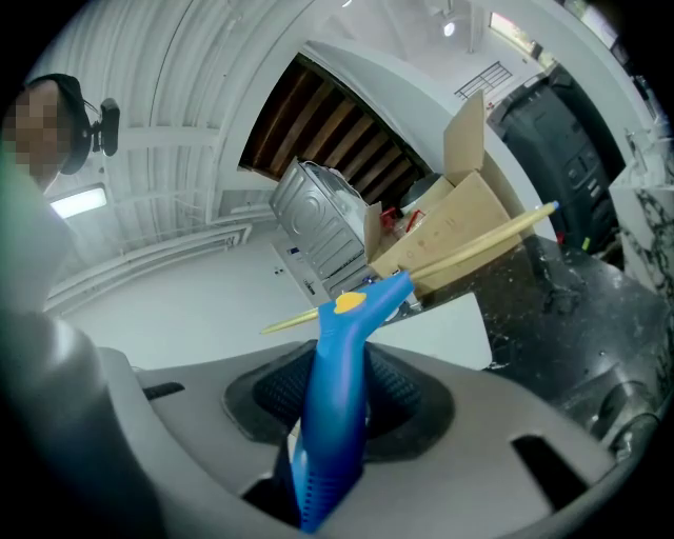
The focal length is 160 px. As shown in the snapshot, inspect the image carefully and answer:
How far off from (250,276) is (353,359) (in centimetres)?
258.6

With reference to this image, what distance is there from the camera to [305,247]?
118.0 centimetres

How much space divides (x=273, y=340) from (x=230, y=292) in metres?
0.915

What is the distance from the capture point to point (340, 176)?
130.6cm

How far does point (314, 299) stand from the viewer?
9.328 ft

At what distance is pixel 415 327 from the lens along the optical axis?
1.508 feet

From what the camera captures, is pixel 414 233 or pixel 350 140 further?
pixel 350 140

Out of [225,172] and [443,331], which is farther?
[225,172]

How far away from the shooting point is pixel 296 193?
1.070 meters

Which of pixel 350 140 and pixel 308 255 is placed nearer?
pixel 308 255

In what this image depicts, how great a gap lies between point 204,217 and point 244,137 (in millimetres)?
1285

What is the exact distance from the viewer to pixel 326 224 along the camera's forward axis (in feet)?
3.375

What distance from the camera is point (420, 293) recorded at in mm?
601

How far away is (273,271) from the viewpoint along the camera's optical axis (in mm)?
2604

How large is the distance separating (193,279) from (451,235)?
8.676 ft

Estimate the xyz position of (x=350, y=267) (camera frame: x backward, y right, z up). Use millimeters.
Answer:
(-1043, 87, -17)

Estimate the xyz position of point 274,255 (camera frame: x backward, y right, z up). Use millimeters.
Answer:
(-2779, -1141, 185)
